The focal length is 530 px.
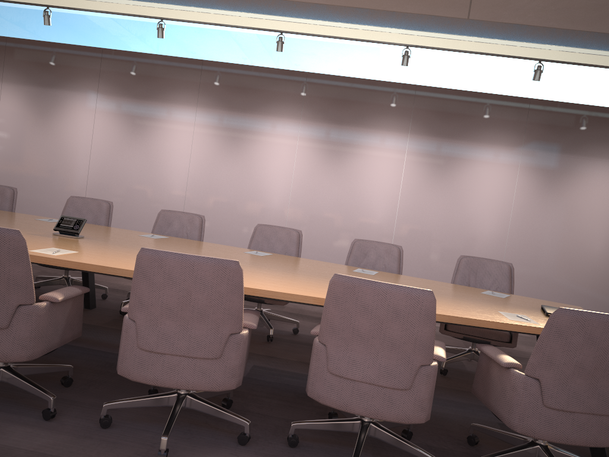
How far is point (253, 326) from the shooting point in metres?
2.59

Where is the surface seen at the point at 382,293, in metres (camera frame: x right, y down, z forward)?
(0.34, 0.29, 2.32)

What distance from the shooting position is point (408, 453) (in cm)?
281

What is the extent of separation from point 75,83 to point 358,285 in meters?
7.15

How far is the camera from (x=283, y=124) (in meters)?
7.63

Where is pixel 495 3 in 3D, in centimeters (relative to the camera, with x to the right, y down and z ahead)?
(160, -188, 443)

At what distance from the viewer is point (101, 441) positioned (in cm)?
249

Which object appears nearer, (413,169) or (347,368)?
(347,368)

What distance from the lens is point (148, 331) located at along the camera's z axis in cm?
241

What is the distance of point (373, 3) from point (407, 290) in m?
3.42

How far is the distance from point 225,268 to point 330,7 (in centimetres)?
202

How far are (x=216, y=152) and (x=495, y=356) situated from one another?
5.86 metres

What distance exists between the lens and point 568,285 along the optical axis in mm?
7290

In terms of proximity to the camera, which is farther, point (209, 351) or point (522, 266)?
point (522, 266)

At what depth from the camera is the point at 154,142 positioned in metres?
7.86

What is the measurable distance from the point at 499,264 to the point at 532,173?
125 inches

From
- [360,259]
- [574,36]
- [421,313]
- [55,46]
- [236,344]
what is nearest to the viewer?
[421,313]

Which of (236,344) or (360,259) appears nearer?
(236,344)

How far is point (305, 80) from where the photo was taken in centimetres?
757

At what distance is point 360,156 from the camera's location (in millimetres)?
7529

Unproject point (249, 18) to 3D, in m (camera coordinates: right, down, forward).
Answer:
(-0.37, -1.40, 3.52)

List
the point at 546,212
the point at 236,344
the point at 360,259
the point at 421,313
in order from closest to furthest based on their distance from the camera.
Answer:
the point at 421,313 → the point at 236,344 → the point at 360,259 → the point at 546,212

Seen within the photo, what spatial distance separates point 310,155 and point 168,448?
557cm
